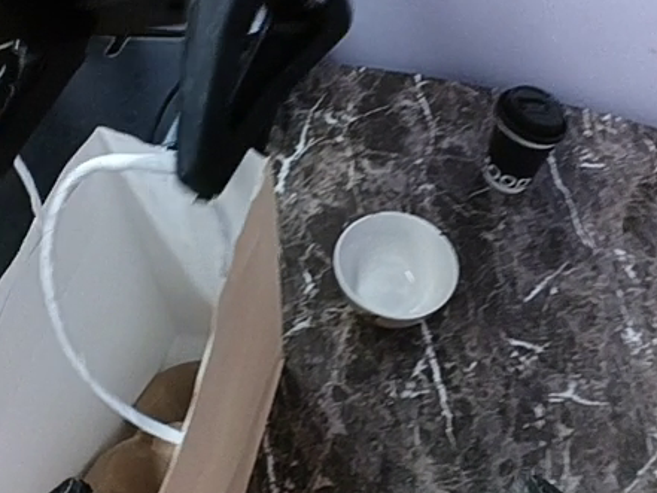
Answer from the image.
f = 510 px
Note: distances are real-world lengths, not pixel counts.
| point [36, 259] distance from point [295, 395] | 28.7 centimetres |
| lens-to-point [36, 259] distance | 23.2 centimetres |
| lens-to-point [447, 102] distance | 70.7 centimetres |
